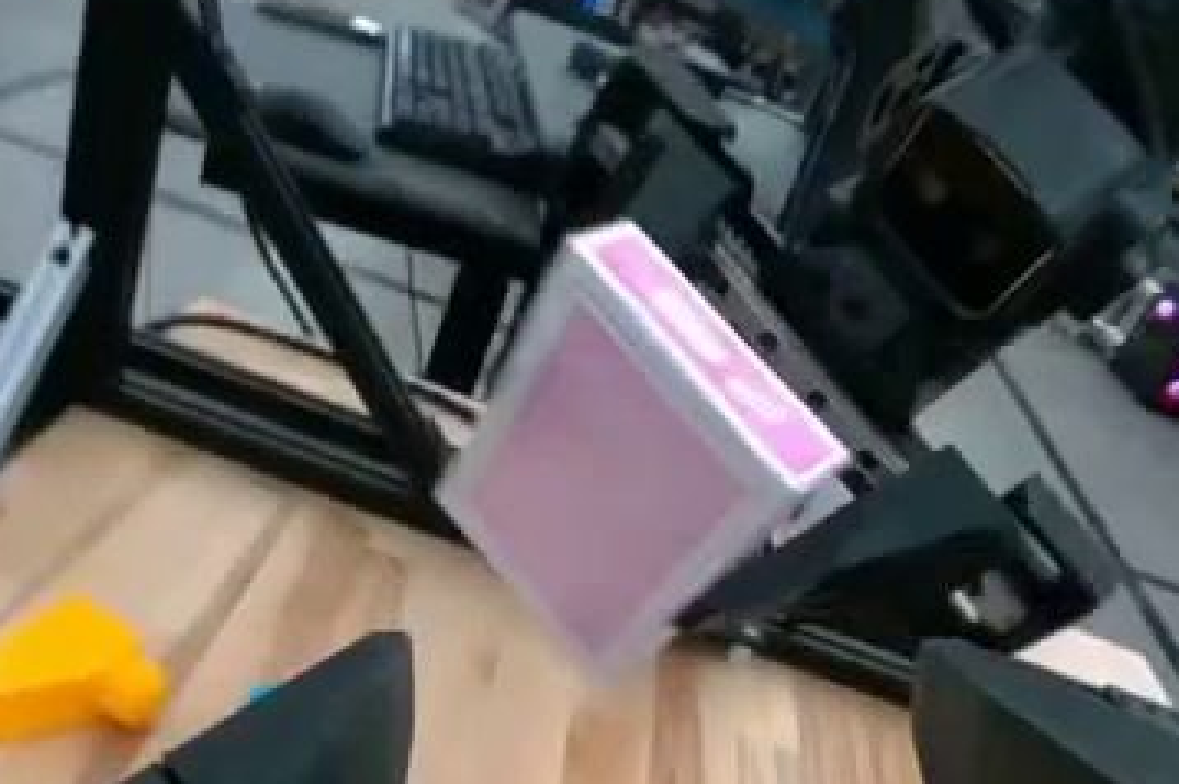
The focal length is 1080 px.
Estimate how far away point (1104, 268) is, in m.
0.246
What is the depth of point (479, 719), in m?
0.526
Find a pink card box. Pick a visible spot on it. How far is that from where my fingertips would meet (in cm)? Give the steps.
Where the fingertips would meet: pixel (670, 678), depth ≈ 10.9 cm
Pink card box: pixel (650, 452), depth ≈ 21.6 cm
Forward = object depth - fingertip depth = 21.6 - 10.9 = 10.7 cm
Right of the fingertips ≈ 0.6 cm
Down from the fingertips ≈ -2.7 cm
Distance = √(forward² + right² + down²) = √(10.7² + 0.6² + (-2.7)²) = 11.1 cm
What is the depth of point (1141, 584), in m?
3.219
